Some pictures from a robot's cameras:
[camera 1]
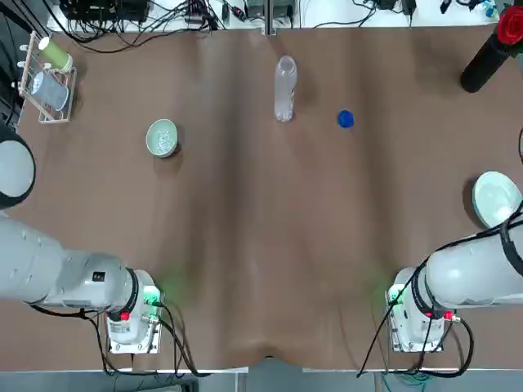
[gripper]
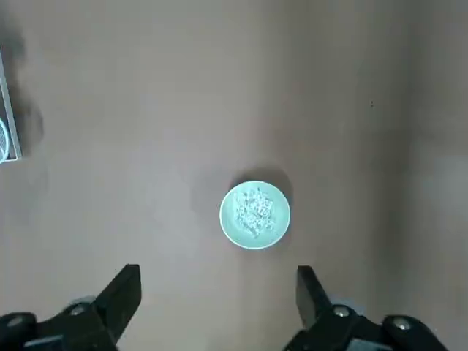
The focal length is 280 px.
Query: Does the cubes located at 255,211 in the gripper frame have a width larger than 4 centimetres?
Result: Yes
